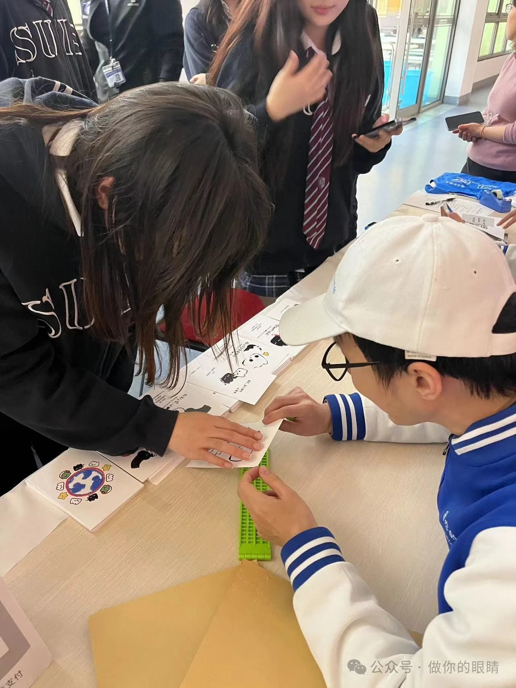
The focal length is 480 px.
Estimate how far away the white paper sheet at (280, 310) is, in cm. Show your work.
Opposite edges: (265, 315), (298, 302)
Physical size parallel to the image plane ≈ 9.2 cm
Size in the image = √((298 - 265)² + (315 - 302)²) = 35 px
Distance = focal length × physical size / size in the image = 480 × 9.2 / 35 = 126.2 cm
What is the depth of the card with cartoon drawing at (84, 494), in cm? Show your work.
Opposite edges: (26, 481), (142, 487)
Physical size parallel to the image plane ≈ 18.4 cm
Size in the image = √((142 - 26)² + (487 - 481)²) = 116 px
Distance = focal length × physical size / size in the image = 480 × 18.4 / 116 = 76.1 cm
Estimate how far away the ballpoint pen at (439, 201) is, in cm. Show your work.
Opposite edges: (425, 202), (454, 199)
Physical size parallel to the image plane ≈ 11.2 cm
Size in the image = √((454 - 425)² + (202 - 199)²) = 29 px
Distance = focal length × physical size / size in the image = 480 × 11.2 / 29 = 185.4 cm
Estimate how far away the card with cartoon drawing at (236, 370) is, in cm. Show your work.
Opposite edges: (198, 356), (272, 383)
Physical size parallel to the image plane ≈ 16.7 cm
Size in the image = √((272 - 198)² + (383 - 356)²) = 79 px
Distance = focal length × physical size / size in the image = 480 × 16.7 / 79 = 101.5 cm
